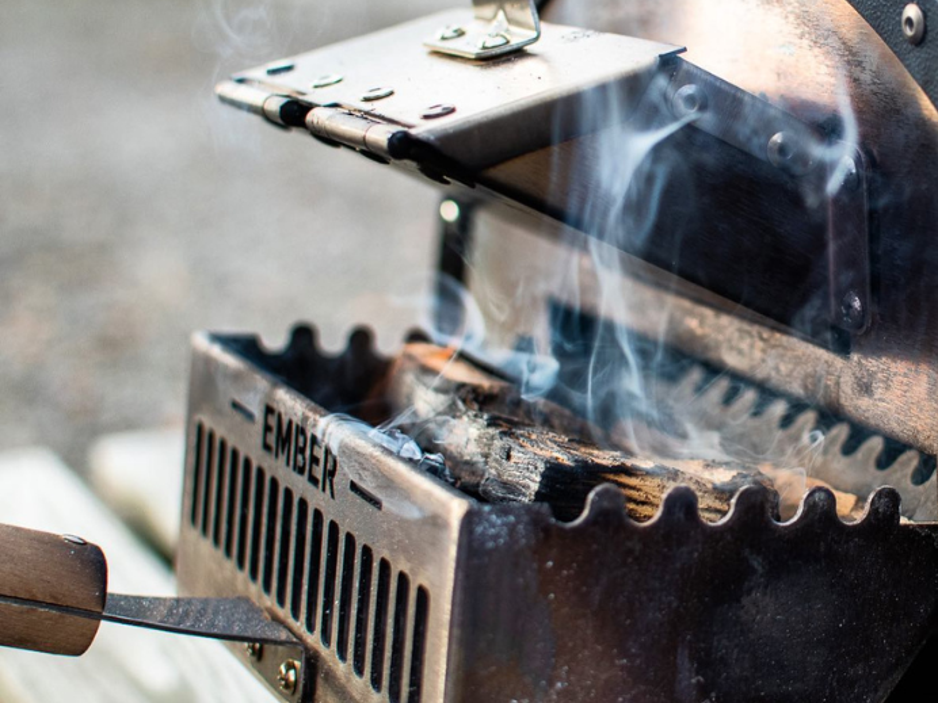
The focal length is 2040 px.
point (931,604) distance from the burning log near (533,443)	12.4 cm
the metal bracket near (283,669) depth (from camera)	61.6 cm
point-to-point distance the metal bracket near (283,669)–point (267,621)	1.6 cm
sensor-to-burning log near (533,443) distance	60.2 cm
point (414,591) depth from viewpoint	55.1 cm
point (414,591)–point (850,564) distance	12.2 cm
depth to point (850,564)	56.9 cm
